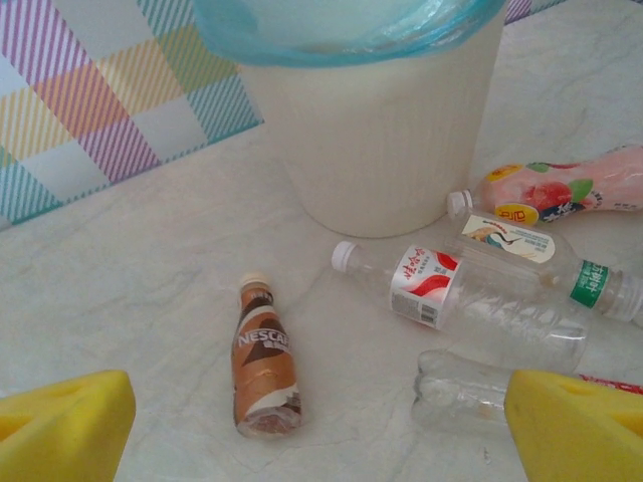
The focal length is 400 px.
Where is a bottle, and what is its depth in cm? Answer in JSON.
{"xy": [505, 320], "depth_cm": 32.8}
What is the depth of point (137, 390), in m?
0.404
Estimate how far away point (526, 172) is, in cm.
38.9
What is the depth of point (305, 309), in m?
0.421
